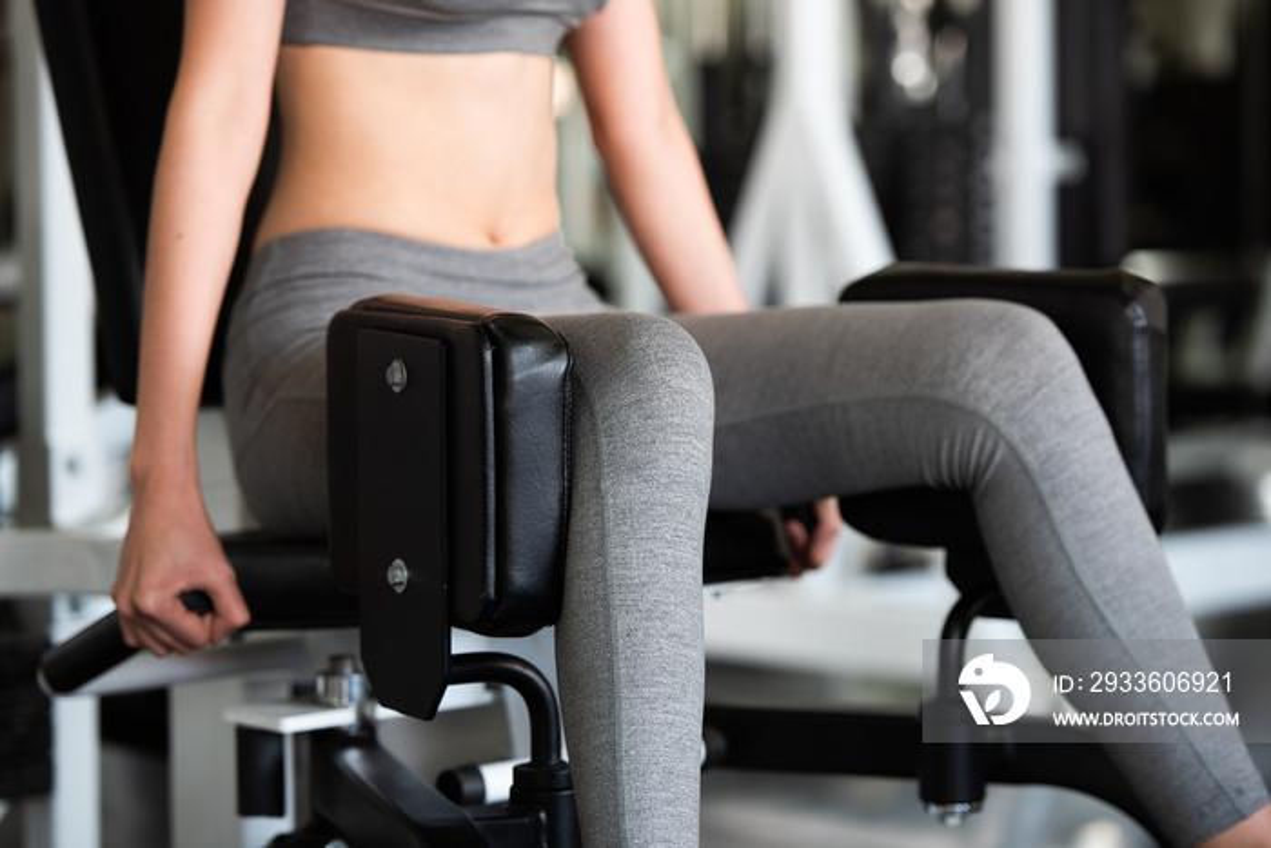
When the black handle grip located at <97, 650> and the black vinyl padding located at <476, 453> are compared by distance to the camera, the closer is the black vinyl padding.
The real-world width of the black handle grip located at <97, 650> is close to 0.03 meters.
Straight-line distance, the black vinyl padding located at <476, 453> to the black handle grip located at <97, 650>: 0.41 meters.
